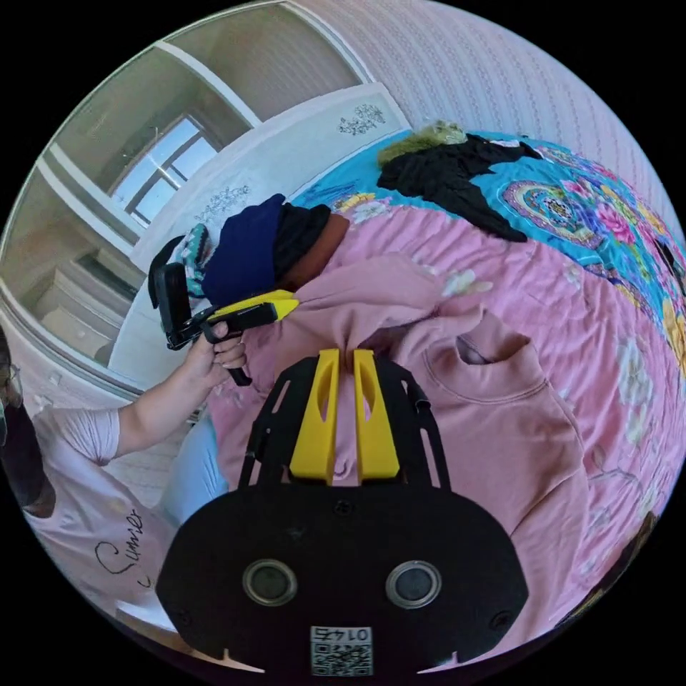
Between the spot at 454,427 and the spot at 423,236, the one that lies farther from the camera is the spot at 423,236.
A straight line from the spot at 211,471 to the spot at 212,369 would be 452 millimetres long.
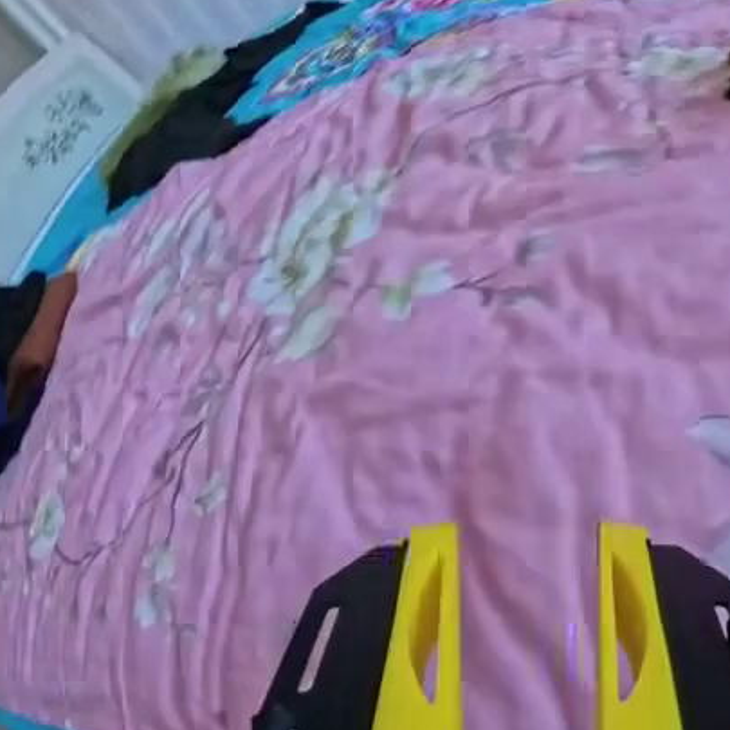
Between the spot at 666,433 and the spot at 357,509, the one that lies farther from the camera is the spot at 357,509.
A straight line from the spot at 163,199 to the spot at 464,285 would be 777 millimetres long.
